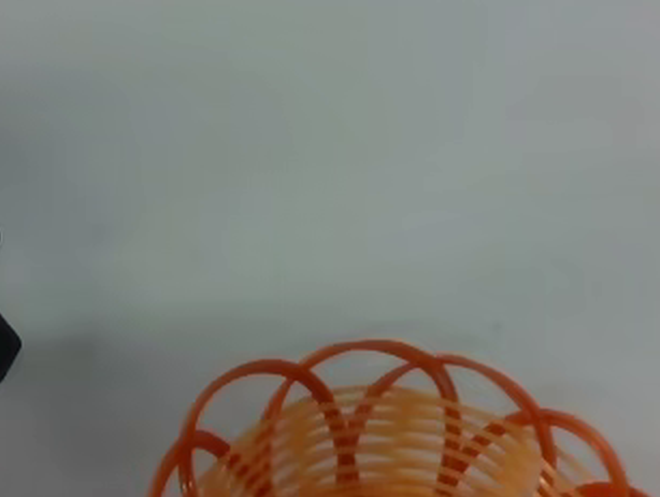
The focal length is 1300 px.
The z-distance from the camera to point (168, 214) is 420 millimetres.
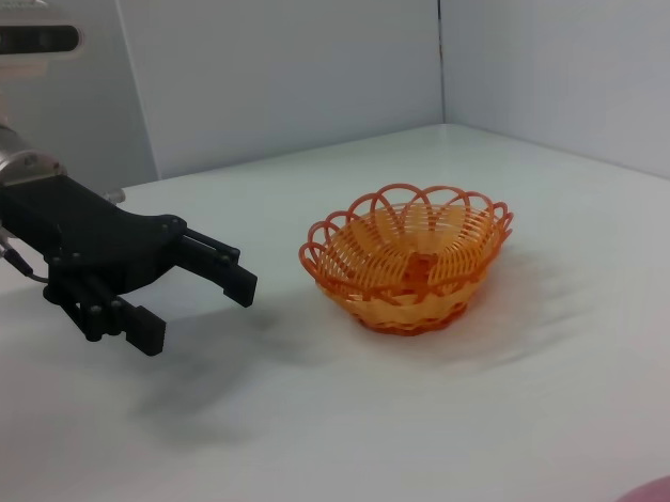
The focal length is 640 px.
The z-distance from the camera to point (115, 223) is 373 millimetres.
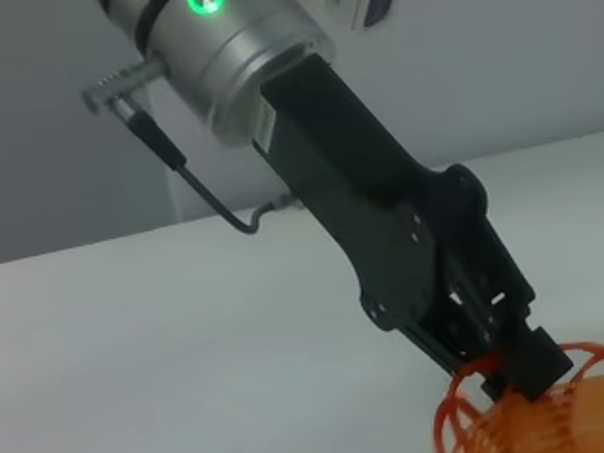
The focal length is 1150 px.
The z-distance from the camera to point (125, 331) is 627 millimetres.
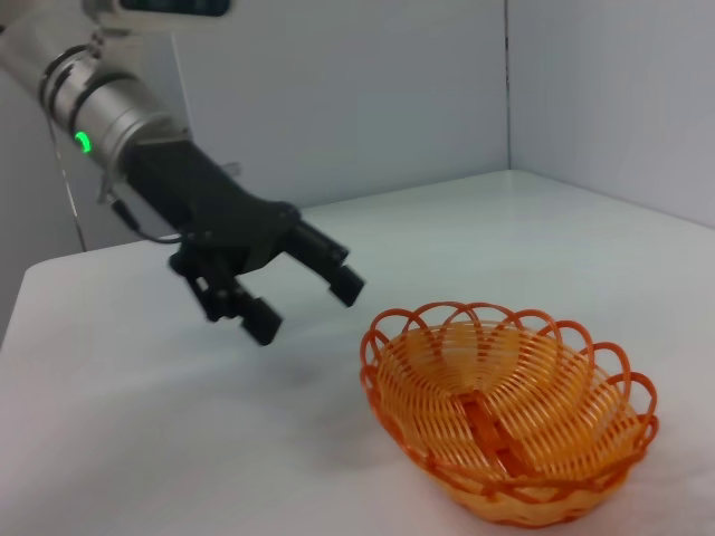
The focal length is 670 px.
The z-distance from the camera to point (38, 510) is 339 millimetres.
